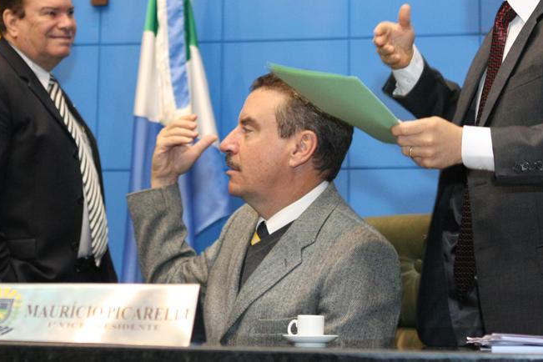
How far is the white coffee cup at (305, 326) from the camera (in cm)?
161.8
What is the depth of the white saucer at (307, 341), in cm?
148.3
